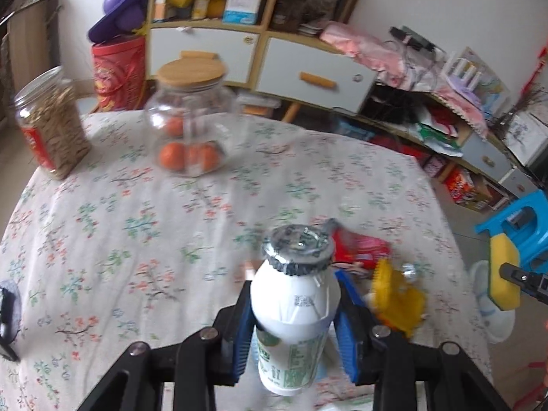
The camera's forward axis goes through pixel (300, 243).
The camera defines the axes x right, y down, z forward. What's the position of the food jar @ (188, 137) relative to it in inches? -> -4.5, -3.8, 9.1
Camera-frame coordinates of the slippery bottle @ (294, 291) (x right, y down, z forward), in inches? -> 0.0, 0.9, 3.4
